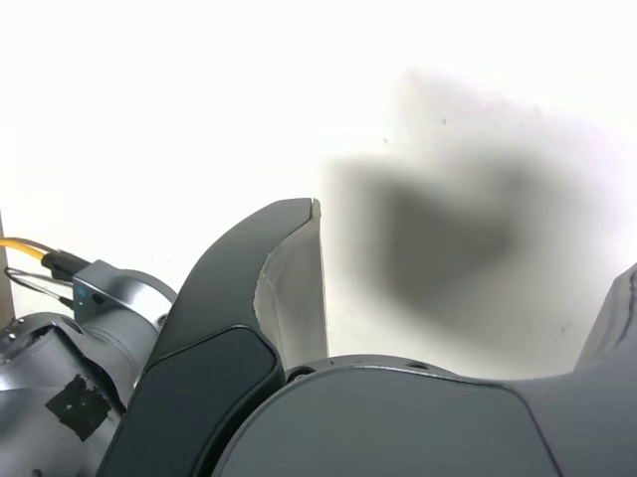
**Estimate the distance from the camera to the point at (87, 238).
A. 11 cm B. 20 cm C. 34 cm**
C. 34 cm

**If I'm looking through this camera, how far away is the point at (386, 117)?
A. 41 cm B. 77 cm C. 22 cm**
C. 22 cm

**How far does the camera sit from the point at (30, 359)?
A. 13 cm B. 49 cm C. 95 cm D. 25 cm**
D. 25 cm

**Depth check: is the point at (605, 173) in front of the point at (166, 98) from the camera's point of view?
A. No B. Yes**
B. Yes

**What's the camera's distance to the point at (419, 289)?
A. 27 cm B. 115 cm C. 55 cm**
A. 27 cm

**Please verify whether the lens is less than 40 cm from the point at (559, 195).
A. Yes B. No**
A. Yes

